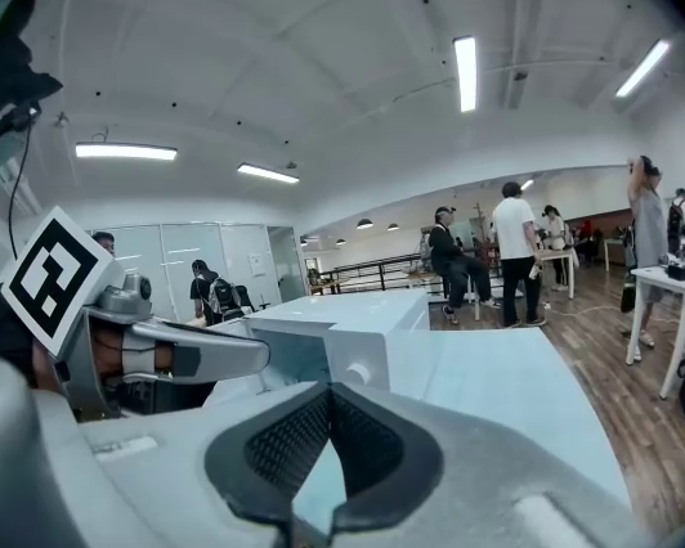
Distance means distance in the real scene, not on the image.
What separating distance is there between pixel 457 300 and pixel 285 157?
4030 mm

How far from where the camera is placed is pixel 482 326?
85.67 inches

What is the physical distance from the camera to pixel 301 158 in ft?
12.49

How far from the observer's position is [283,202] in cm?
471.6

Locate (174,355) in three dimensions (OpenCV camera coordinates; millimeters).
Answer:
(-114, 55, 98)

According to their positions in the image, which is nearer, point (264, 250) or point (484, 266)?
point (484, 266)

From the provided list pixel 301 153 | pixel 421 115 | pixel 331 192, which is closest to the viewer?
pixel 421 115

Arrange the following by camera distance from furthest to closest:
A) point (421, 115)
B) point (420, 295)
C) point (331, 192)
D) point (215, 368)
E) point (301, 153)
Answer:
1. point (331, 192)
2. point (301, 153)
3. point (421, 115)
4. point (420, 295)
5. point (215, 368)

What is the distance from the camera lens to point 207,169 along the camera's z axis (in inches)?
120.08

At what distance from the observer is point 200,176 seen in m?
3.00

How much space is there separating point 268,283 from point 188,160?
2909mm

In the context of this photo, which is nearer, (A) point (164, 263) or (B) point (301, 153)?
(A) point (164, 263)

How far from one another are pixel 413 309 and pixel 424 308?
9.8cm

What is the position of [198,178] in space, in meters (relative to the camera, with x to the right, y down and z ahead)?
(-2.714, -1.885, 2.975)

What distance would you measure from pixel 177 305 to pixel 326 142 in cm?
405.5

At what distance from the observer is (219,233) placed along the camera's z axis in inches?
128.72

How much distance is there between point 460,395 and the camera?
377mm

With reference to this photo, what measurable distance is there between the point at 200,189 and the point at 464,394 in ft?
14.41

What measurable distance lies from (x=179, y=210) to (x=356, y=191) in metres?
3.47

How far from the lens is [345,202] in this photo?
4.23 metres

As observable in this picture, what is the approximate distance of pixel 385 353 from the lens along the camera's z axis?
23.8 centimetres

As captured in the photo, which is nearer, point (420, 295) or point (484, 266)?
point (420, 295)

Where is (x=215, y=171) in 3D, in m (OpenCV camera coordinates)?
(-2.505, -2.094, 3.206)
